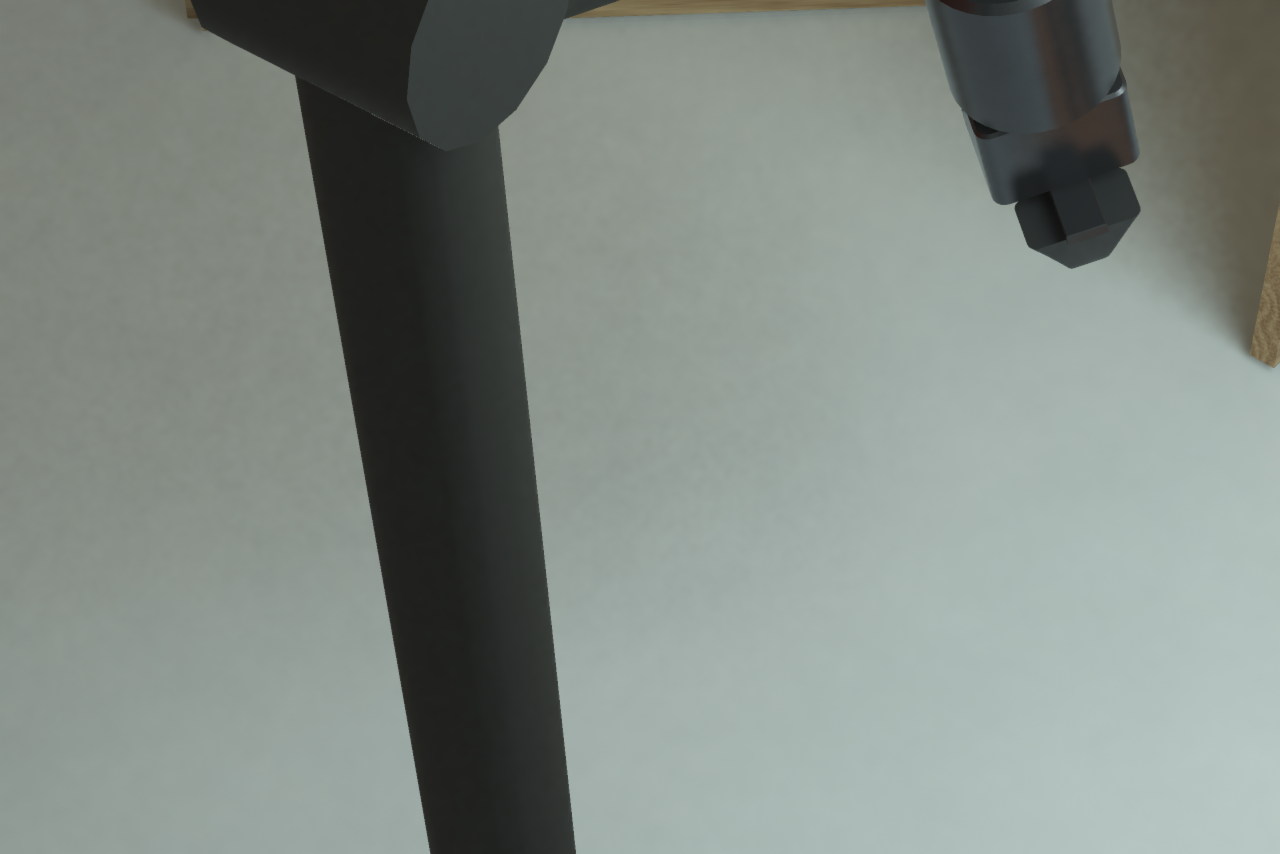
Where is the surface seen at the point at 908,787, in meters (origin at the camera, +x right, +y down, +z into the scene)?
(0.116, 0.156, 1.323)

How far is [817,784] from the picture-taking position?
132.5 cm

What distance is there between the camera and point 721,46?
5.460 feet

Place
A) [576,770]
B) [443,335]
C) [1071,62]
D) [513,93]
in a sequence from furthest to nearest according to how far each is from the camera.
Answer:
[576,770]
[1071,62]
[443,335]
[513,93]

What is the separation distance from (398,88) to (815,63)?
0.98 meters

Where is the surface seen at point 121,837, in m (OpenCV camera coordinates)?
(-0.222, 0.176, 1.309)

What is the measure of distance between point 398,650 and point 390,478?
0.308 ft

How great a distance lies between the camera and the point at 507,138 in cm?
161.4

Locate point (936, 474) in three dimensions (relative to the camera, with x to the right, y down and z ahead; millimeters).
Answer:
(141, 23, 1448)

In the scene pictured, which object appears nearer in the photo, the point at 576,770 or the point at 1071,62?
the point at 1071,62

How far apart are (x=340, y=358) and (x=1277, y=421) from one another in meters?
0.46

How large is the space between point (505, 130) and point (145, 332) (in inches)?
9.05

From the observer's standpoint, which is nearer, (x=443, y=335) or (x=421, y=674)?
(x=443, y=335)

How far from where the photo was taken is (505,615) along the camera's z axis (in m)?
0.88

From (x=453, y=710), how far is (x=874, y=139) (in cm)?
75.7

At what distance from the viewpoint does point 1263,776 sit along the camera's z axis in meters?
1.33

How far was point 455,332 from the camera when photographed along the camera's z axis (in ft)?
2.58

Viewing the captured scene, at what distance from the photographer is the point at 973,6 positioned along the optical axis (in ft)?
3.43

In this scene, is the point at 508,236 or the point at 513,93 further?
the point at 508,236

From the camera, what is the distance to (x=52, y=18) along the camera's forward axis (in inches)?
66.35

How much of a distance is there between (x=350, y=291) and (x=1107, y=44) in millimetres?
398

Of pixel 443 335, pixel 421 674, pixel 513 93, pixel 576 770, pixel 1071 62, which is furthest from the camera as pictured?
pixel 576 770

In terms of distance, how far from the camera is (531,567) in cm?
88.2
